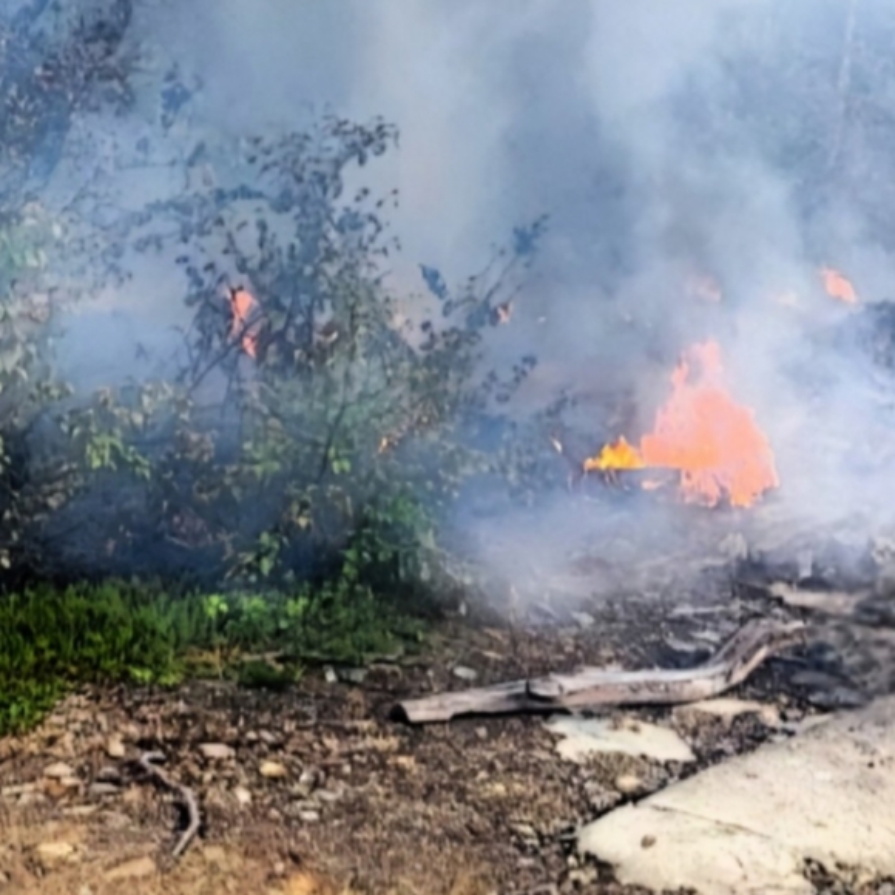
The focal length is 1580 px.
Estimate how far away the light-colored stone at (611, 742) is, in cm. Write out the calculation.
Edge pixels: (554, 744), (690, 745)
Physical size ≈ 36.1 cm
Size in the image = √((690 - 554)² + (745 - 744)²) = 136 px
Distance = focal length · physical size / size in the image = 1580 · 36.1 / 136 = 419.4 cm
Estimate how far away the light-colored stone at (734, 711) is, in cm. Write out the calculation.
Edge pixels: (676, 709), (780, 714)
Physical size ≈ 29.0 cm
Size in the image = √((780 - 676)² + (714 - 709)²) = 104 px
Distance = focal length · physical size / size in the image = 1580 · 29.0 / 104 = 440.6 cm
